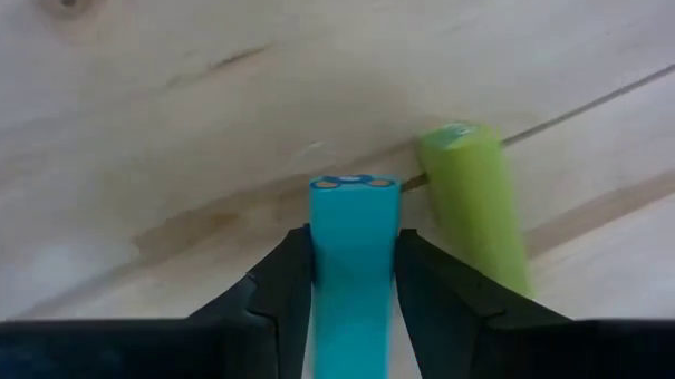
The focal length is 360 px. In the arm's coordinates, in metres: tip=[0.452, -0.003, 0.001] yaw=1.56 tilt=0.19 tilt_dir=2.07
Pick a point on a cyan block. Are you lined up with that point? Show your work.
Cyan block: at (350, 229)
Where the gripper would land: (354, 244)
Error right in the image ≈ -0.004 m
Error up in the image ≈ 0.010 m
Image right, in the arm's axes = (cos(yaw), sin(yaw)) = (cos(1.56), sin(1.56)) = (0.011, 1.000)
Image up, in the arm's axes = (-sin(yaw), cos(yaw)) = (-1.000, 0.011)
Move = error right × image right + error up × image up = -0.004 × (0.011, 1.000) + 0.010 × (-1.000, 0.011) = (-0.010, -0.004) m
New position = tip + move = (0.452, -0.003) + (-0.010, -0.004) = (0.442, -0.007) m
Distance to move = √((-0.010)² + (-0.004)²) = 0.011 m
Lined up (within 0.02 m)? 0.011 < 0.02, so yes
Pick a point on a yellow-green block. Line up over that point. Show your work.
Yellow-green block: at (474, 201)
Where the gripper would land: (354, 244)
Error right in the image ≈ 0.028 m
Error up in the image ≈ 0.017 m
Image right, in the arm's axes = (cos(yaw), sin(yaw)) = (cos(1.56), sin(1.56)) = (0.011, 1.000)
Image up, in the arm's axes = (-sin(yaw), cos(yaw)) = (-1.000, 0.011)
Move = error right × image right + error up × image up = 0.028 × (0.011, 1.000) + 0.017 × (-1.000, 0.011) = (-0.017, 0.028) m
New position = tip + move = (0.452, -0.003) + (-0.017, 0.028) = (0.435, 0.025) m
Distance to move = √((-0.017)² + 0.028²) = 0.033 m
Lined up to begin with (within 0.02 m)? 0.033 ≥ 0.02, so no
